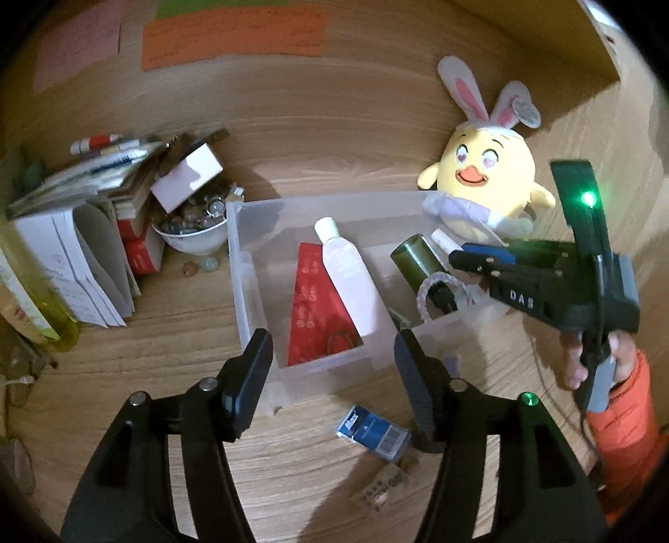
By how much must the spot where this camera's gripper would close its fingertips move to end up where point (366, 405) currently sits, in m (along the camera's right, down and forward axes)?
(0.025, 0.069, 0.047)

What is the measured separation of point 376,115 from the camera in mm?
299

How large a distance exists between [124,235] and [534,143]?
55.0 centimetres

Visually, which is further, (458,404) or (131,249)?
(131,249)

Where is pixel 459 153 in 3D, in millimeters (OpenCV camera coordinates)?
(174, -162, 299)

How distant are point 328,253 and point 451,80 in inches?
12.10

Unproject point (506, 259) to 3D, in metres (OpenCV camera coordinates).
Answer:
(0.154, -0.010, 0.193)

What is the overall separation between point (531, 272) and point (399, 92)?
0.286 meters

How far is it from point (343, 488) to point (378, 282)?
202mm

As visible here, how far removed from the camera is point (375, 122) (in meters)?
0.307

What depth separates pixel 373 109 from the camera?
0.292m

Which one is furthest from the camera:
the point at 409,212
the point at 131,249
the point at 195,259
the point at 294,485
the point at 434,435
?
the point at 409,212

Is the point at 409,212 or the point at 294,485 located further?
the point at 409,212

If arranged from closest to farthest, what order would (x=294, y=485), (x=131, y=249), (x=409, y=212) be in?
1. (x=294, y=485)
2. (x=131, y=249)
3. (x=409, y=212)

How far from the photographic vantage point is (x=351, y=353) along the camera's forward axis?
12.8 centimetres

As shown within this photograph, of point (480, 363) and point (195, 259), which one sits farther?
point (195, 259)

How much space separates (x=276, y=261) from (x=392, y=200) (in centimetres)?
14.2

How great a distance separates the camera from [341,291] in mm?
215

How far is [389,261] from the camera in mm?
298

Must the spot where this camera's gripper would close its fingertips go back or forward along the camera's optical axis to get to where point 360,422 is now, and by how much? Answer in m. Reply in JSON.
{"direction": "forward", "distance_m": 0.030}

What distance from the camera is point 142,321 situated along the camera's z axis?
0.645ft

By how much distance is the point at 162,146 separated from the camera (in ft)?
0.607

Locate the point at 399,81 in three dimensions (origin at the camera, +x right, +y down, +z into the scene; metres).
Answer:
(0.087, -0.255, 0.269)

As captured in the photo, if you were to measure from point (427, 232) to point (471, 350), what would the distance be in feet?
0.569

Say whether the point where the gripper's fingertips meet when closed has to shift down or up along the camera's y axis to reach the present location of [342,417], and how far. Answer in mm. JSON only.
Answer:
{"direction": "down", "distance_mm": 74}

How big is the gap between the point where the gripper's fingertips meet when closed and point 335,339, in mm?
77

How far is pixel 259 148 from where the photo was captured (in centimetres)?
28.2
